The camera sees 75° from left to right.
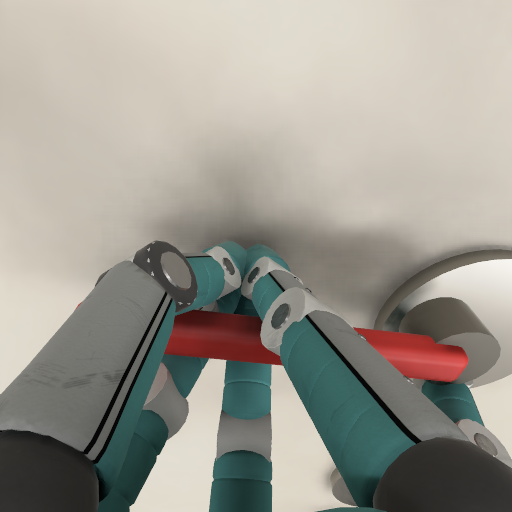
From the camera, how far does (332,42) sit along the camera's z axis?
10.5 cm

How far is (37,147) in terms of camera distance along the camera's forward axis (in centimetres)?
12.1

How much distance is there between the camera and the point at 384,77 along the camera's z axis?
110 mm

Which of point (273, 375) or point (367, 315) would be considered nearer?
point (367, 315)

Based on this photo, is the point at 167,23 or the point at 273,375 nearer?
the point at 167,23

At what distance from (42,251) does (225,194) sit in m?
0.085

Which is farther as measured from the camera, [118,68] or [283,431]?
[283,431]

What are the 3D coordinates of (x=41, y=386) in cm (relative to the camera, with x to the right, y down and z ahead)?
(-2.9, 1.7, 4.4)

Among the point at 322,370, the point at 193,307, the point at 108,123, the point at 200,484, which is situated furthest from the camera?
the point at 200,484

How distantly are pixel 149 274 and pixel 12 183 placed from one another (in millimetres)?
95

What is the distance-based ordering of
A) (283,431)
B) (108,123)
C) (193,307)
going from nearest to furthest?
1. (193,307)
2. (108,123)
3. (283,431)

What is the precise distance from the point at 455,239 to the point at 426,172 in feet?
0.119

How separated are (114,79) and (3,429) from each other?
10.6 cm

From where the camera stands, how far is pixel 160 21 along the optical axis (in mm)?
101

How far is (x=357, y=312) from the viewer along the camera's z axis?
16.6 cm

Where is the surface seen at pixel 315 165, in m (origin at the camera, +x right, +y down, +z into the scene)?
(0.022, -0.034, 0.126)

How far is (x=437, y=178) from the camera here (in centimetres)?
12.9

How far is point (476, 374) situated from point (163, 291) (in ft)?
0.387

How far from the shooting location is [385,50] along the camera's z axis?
106 mm

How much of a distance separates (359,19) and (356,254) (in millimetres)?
86

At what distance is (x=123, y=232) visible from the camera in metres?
0.140

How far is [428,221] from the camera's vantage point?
0.139 m

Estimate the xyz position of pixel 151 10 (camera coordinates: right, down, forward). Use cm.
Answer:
(-3.1, -7.4, 10.0)
